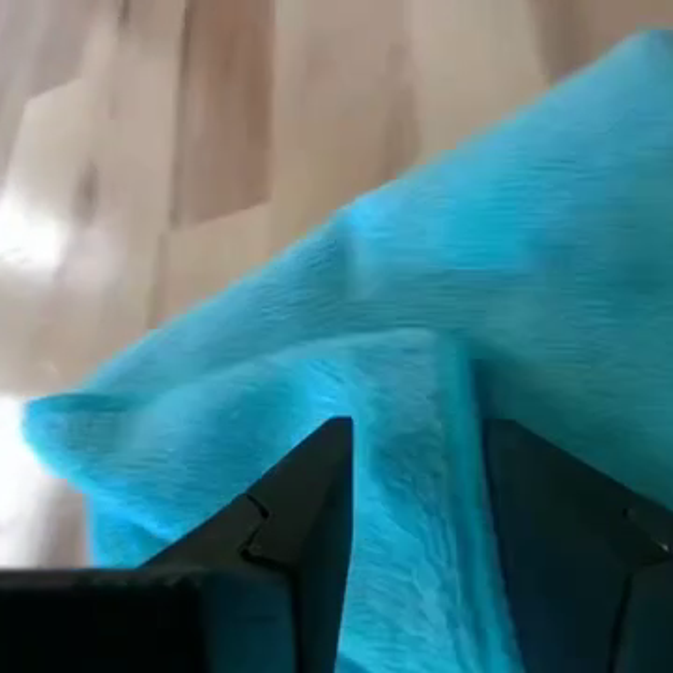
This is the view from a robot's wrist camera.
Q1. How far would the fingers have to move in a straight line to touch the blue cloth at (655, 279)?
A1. I estimate 0.056 m.

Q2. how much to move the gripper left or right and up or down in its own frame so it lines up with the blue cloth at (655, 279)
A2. You'd move 0.046 m right and 0.027 m up.

